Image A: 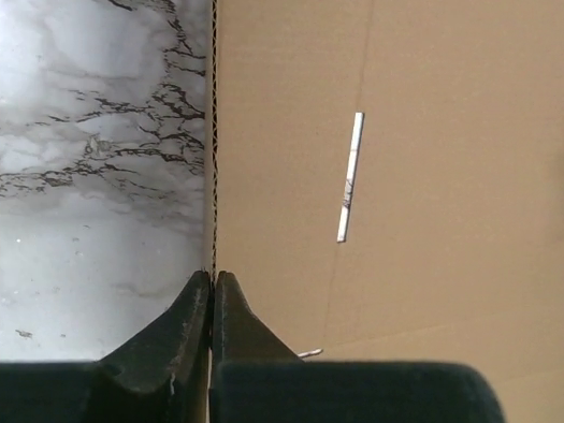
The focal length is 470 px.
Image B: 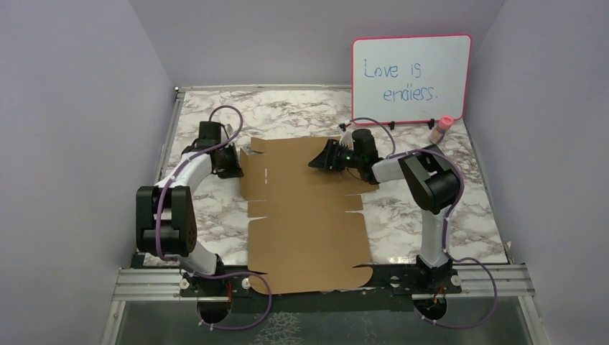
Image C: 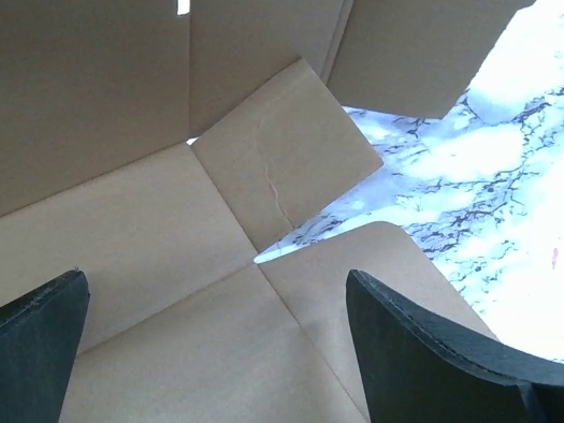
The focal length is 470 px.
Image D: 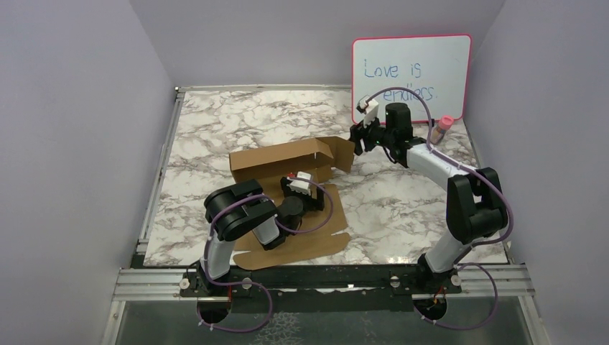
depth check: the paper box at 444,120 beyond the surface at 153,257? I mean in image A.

yes

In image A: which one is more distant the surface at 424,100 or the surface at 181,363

the surface at 424,100

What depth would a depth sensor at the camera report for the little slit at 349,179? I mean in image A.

~20.8 centimeters

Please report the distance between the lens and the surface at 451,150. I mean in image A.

~22.6 centimeters

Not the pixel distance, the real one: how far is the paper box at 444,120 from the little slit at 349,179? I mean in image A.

~5.2 centimeters

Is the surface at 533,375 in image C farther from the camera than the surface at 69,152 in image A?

no

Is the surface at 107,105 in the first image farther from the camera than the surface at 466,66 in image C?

no

